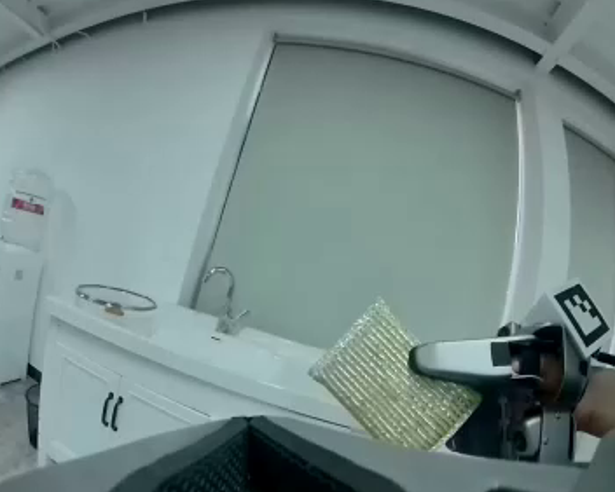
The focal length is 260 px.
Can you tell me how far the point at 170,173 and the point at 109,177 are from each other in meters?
0.423

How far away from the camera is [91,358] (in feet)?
1.910

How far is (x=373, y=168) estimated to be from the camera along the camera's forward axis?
4.754 feet

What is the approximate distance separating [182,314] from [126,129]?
118.1 cm

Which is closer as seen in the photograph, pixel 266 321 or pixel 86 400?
pixel 86 400

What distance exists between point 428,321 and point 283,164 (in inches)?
43.39

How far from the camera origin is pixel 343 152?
146.6 cm

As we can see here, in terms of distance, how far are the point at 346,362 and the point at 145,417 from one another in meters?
0.703

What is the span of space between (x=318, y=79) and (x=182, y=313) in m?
1.571

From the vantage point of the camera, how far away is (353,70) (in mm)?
1595

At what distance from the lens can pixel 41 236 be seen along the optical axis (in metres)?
1.138

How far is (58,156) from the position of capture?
4.259 ft

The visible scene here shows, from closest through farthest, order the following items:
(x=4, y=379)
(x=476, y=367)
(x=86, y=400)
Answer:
1. (x=476, y=367)
2. (x=86, y=400)
3. (x=4, y=379)

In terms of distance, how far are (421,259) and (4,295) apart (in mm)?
2276

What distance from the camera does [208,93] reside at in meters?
1.334

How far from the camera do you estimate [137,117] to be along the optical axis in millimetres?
1321

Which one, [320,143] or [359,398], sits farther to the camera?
[320,143]

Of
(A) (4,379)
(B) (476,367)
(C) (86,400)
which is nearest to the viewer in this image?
(B) (476,367)

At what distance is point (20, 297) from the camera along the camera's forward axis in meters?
0.939

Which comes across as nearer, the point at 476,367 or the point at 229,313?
the point at 476,367

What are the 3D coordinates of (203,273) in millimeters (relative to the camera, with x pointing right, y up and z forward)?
(-536, -134, 1293)

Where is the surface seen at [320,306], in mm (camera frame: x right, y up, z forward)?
(69, -292, 1283)

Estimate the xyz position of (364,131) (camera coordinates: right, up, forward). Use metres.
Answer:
(0.331, 0.642, 1.498)
